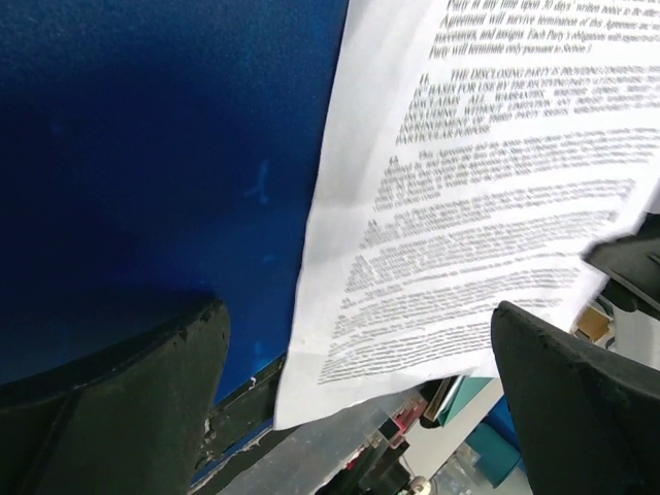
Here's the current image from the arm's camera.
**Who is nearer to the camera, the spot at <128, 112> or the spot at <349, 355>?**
The spot at <128, 112>.

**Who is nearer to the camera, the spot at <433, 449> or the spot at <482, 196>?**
The spot at <482, 196>.

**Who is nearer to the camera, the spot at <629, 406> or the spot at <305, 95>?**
The spot at <629, 406>.

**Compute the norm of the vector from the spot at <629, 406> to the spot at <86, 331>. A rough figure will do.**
121 millimetres.

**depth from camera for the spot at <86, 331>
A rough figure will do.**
118 millimetres.

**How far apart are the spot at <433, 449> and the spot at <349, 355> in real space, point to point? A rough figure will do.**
2401 millimetres.

